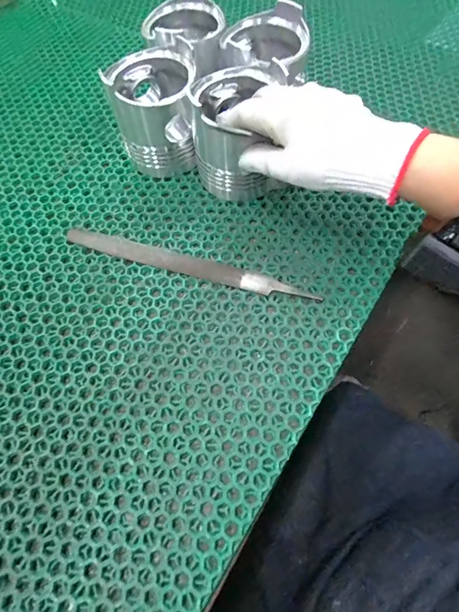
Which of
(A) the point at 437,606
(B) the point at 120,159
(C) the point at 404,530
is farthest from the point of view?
(B) the point at 120,159

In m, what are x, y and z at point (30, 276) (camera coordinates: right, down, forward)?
(-0.182, -0.027, 0.351)

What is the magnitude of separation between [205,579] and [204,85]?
1.225 ft

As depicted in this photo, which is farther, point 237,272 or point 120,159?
point 120,159

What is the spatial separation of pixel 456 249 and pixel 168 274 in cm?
23.0

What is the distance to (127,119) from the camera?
35.5 centimetres

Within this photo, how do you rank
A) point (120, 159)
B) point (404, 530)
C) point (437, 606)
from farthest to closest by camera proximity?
point (120, 159) → point (404, 530) → point (437, 606)

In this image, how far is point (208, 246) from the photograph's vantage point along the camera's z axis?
36.0cm

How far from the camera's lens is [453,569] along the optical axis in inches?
11.18

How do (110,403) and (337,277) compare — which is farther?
(337,277)

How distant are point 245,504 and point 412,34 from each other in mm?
584

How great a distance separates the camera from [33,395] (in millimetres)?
301

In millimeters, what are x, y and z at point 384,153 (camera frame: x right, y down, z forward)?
(109, -107, 272)

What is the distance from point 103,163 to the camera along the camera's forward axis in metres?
0.412

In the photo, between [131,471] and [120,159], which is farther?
[120,159]

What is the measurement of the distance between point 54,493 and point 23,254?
8.46 inches

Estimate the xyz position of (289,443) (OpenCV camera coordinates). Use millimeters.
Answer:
(44, 100, 281)

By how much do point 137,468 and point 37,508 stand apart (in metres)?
0.072

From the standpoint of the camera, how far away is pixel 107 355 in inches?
12.38

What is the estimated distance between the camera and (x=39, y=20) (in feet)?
1.782

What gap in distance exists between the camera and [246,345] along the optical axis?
0.316 metres

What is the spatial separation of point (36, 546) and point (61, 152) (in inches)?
14.69

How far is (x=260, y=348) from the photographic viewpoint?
31.4cm
